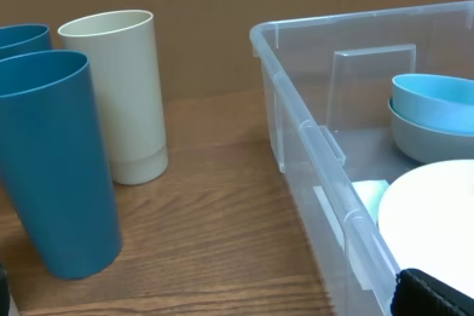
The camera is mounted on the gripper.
1. Stitching this image onto the left end of a panorama, would the container at (333,57) sit nearer the stitch line than the far edge?
(1) yes (2) no
1
2. Which direction, left or right, would you tug the blue cup at (24,97) to get it nearer the middle of the image?
(1) left (2) right
2
3. Scanning sideways across the image, starting from which edge, left or right, would the blue cup at (24,97) turn up sooner?
(1) left (2) right
1
